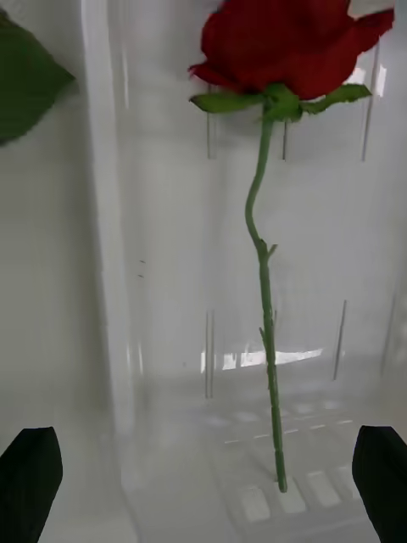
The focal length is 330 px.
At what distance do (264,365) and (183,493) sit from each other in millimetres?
106

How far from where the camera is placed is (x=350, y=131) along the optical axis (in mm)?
226

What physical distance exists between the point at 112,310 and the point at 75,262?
40 millimetres

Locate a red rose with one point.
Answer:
[284,42]

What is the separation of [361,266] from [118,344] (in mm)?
193

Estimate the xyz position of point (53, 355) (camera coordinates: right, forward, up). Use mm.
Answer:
(-102, 232, -58)

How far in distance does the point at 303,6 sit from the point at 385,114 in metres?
0.12

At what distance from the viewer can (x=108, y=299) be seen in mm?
227

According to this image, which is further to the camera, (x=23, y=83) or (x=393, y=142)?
(x=393, y=142)

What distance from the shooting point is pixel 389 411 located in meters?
0.29

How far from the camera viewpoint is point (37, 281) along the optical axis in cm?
21.6

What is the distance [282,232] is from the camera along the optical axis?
236mm

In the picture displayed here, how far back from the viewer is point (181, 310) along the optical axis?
236 mm

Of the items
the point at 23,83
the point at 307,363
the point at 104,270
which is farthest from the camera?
the point at 307,363

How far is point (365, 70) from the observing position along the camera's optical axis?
217mm

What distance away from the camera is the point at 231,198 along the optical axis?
0.22 meters

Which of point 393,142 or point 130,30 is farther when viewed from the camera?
point 393,142

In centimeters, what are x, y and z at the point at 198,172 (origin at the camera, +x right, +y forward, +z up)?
(0.0, 21.3, 6.4)
